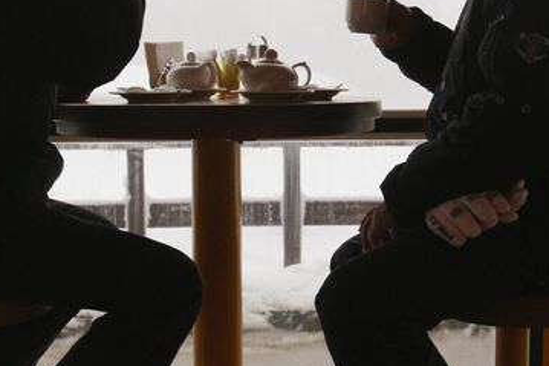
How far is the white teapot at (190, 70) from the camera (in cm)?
201.4
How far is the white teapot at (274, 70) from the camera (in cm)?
199.0
